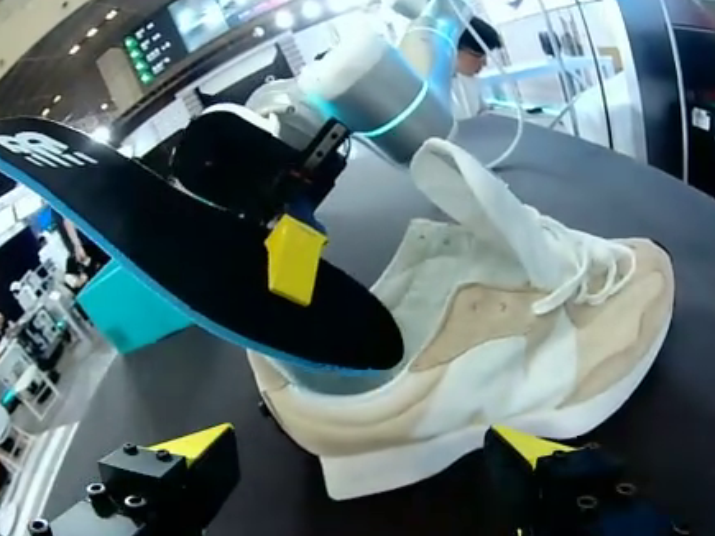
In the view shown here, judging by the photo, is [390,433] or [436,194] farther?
[436,194]

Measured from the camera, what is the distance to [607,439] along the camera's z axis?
14.6 centimetres

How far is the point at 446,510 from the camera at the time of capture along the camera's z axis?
15.8 centimetres

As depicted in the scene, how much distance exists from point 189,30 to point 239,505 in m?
7.05

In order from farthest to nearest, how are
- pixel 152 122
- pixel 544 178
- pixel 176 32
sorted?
pixel 152 122, pixel 176 32, pixel 544 178

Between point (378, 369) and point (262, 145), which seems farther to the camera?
point (262, 145)

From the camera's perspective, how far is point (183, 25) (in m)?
4.61

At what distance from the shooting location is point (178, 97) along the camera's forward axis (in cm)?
541.5

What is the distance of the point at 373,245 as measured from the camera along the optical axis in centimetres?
46.8

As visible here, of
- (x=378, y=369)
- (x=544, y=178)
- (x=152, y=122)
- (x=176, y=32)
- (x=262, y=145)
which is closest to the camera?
(x=378, y=369)

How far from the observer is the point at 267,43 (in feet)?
17.05

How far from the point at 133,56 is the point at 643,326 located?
7493 millimetres

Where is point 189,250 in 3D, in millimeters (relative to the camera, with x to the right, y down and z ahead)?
(-71, -8, 136)

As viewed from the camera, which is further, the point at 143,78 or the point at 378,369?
the point at 143,78

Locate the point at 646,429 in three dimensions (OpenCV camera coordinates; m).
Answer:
(0.173, 0.091, 0.136)

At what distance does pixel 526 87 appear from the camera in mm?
3753

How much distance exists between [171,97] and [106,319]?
260.01 inches

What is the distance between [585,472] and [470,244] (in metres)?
0.14

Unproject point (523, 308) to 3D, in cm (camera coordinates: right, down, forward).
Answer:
(7.2, 1.6, 13.8)

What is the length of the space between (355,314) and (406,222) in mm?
328

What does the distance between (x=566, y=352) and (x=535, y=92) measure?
4.72 metres

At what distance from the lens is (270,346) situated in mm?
134

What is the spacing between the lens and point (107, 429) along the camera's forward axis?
34.4cm
